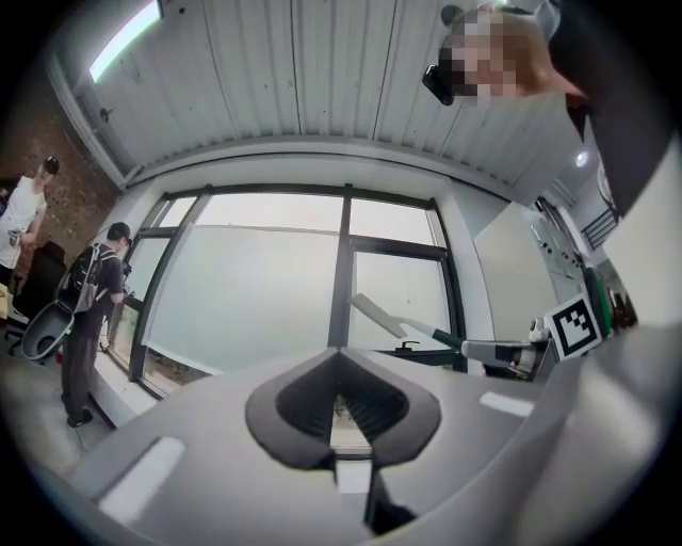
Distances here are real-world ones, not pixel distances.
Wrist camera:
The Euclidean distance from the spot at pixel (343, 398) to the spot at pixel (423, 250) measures 4.2 feet.
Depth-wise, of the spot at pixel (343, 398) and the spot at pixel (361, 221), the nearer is the spot at pixel (343, 398).
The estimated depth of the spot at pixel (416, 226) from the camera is 4.8 feet.
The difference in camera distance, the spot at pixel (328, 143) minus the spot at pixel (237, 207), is -0.8 feet.
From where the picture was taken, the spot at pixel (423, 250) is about 3.8 feet away.
